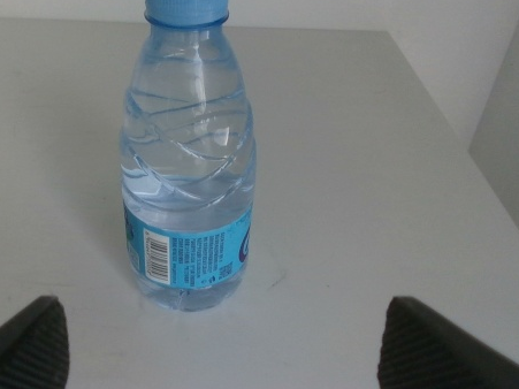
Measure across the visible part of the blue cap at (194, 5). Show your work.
Physical size ≈ 3.0 cm
Endpoints: (146, 5), (227, 5)
Apparent size = 227 − 146 = 81 px
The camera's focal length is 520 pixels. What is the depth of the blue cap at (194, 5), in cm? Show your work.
Depth = focal length × physical size ÷ apparent size = 520 × 3.0 ÷ 81 = 19.3 cm
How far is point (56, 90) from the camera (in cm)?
46.9
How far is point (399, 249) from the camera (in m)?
0.328
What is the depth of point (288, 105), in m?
0.466
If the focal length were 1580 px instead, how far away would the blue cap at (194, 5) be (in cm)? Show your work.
Depth = focal length × physical size ÷ apparent size = 1580 × 3.0 ÷ 81 = 58.5 cm
